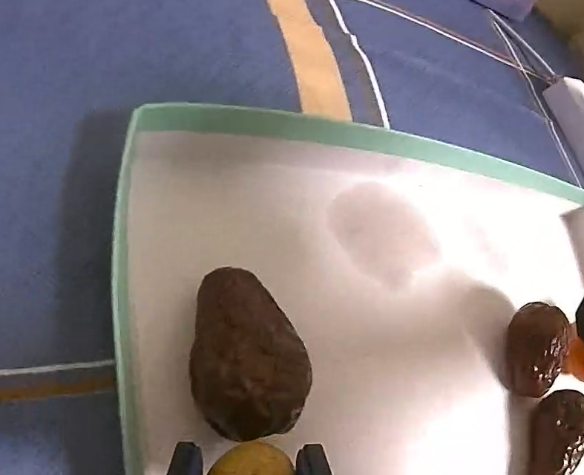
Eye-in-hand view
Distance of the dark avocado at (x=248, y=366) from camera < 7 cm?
No
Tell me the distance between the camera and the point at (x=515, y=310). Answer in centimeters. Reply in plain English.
From the viewpoint of this photo, the point at (x=515, y=310) is 22.3 cm away.
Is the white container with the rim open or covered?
It is open, with nothing covering the top.
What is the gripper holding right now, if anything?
Apparently a rounded yellowish object
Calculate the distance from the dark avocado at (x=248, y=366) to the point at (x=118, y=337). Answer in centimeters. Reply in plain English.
The estimated distance from the point at (x=118, y=337) to the dark avocado at (x=248, y=366) is 3.7 cm.
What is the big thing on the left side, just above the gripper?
It is a dark brown, wrinkled, pear-shaped object that looks like an avocado.
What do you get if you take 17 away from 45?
Taking 17 away from 45 leaves 28.
